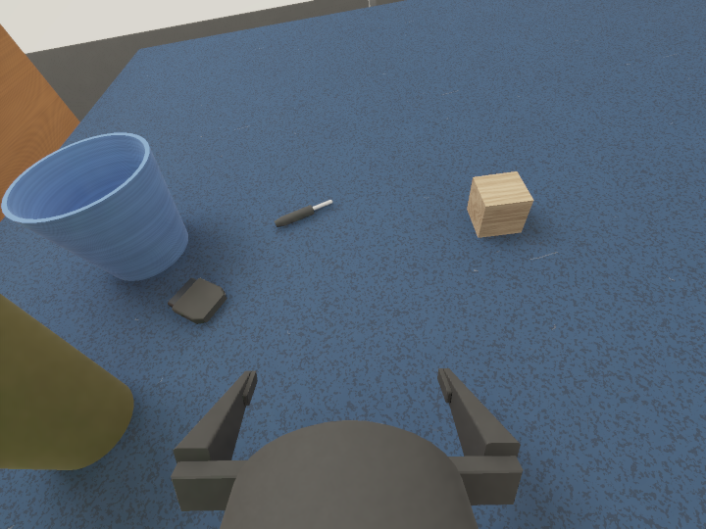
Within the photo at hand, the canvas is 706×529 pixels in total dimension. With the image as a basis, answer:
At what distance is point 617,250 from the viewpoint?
8.72 inches

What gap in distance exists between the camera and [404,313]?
0.213 m

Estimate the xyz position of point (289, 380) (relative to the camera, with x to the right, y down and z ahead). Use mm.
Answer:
(-37, 67, 196)

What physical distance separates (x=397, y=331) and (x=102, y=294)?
22.3 centimetres

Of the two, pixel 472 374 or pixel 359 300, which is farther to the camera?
pixel 359 300

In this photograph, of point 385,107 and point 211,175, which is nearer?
point 211,175

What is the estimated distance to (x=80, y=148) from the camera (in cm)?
24.6

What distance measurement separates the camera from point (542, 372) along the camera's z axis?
18.1cm

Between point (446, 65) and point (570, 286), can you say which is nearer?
point (570, 286)

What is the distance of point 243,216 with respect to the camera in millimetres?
290

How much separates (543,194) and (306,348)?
0.697 ft

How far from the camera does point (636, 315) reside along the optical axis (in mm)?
193

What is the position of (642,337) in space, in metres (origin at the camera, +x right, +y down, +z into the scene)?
(0.159, 0.040, 0.185)

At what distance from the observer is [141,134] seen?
404 millimetres

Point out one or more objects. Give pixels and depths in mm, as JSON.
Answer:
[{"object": "plug", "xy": [300, 214], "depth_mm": 272}, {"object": "cup", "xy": [54, 399], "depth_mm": 146}, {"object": "block", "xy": [498, 204], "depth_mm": 219}]

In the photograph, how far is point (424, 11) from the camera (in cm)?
54.0

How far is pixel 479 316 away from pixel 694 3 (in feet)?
1.851

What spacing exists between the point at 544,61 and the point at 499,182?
268 millimetres
